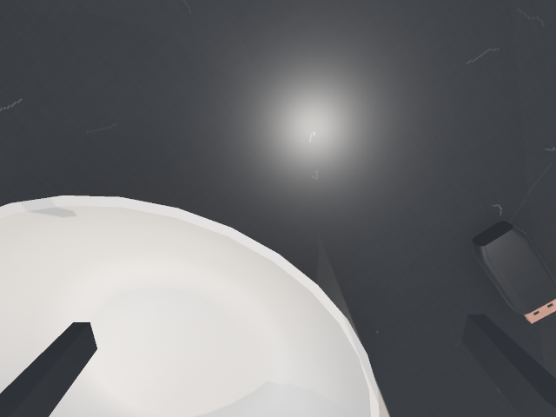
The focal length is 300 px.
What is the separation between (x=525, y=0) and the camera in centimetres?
9.9

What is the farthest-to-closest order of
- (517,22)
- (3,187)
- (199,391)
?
(199,391)
(3,187)
(517,22)

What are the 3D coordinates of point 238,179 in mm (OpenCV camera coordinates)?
(-16, -12, 120)

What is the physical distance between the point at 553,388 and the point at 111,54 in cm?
15.2

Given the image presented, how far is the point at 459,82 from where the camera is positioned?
0.352 ft

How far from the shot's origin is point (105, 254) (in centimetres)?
12.1

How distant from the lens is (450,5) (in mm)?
100

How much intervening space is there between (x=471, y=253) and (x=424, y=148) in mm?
52

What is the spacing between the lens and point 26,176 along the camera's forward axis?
121mm

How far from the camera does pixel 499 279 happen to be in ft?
0.400

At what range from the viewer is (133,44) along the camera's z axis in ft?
0.345

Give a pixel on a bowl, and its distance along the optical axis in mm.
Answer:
(173, 315), 137 mm

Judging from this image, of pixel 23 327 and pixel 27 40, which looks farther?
pixel 23 327

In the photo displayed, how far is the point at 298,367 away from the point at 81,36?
15.6cm

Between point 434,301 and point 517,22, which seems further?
point 434,301

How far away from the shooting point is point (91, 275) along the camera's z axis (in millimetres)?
129

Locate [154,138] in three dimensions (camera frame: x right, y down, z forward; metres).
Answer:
(-0.047, -0.027, 0.115)

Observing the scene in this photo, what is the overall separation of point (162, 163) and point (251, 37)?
0.187 ft
